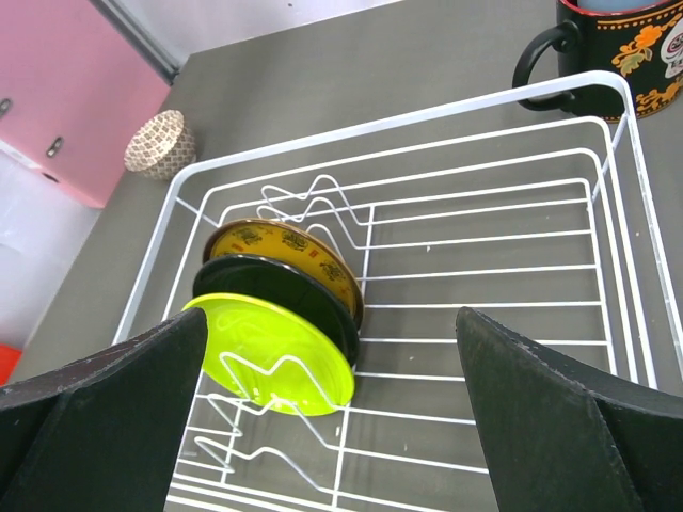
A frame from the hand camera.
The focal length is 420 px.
**Question:** in the picture how much farther away pixel 486,128 is than pixel 495,241
**Answer:** Pixel 486,128 sits 61 millimeters further back.

**Question:** in the picture how much farther away pixel 1,159 is than pixel 583,158
**Answer:** Pixel 1,159 sits 283 millimeters further back.

**Question:** in the picture how much farther away pixel 59,253 is than pixel 219,494
**Answer:** Pixel 59,253 sits 398 millimeters further back.

**Question:** Can you estimate how far pixel 219,494 is from pixel 486,128?
**Answer:** The distance is about 425 millimeters.

**Question:** Tell me the distance from the viewpoint to pixel 414,434.
**Answer:** 330 millimeters, roughly.

